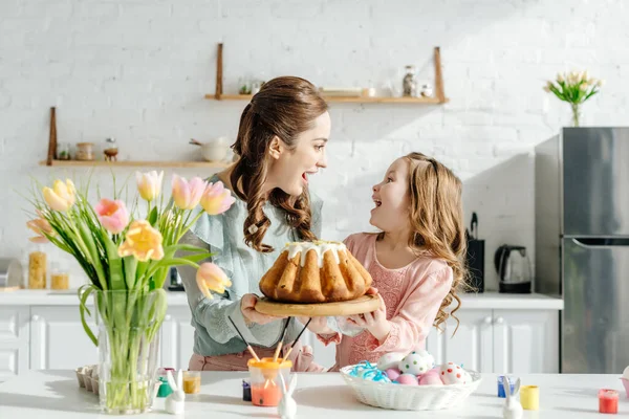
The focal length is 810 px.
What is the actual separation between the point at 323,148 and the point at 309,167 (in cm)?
7

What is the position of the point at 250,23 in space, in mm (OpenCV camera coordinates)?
(-363, -1049, 4559)

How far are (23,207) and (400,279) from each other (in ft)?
9.47

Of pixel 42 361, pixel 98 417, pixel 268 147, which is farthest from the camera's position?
pixel 42 361

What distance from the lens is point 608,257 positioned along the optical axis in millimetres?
4027

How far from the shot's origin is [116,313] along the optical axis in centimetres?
160

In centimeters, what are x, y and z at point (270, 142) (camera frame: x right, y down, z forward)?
(-12, -18, 219)

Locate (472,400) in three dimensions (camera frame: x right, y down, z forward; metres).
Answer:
(0.35, 0.42, 1.80)

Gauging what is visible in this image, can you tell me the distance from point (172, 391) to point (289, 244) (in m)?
0.42

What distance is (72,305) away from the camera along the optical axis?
399cm

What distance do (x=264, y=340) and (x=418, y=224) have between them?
0.63 m

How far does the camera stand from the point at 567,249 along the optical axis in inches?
159

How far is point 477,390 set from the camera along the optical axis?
1.90 meters

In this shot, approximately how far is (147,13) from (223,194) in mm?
3198

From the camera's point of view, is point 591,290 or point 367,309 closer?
point 367,309

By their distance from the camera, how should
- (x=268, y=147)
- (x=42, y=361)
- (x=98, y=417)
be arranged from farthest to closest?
(x=42, y=361)
(x=268, y=147)
(x=98, y=417)

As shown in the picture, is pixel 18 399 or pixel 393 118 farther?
pixel 393 118

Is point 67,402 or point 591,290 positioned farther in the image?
point 591,290

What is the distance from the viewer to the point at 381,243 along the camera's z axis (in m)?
2.57

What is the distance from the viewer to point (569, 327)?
4.02m

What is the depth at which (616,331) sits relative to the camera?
4.04 metres

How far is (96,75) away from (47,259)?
106cm

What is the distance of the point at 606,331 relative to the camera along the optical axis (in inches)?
159
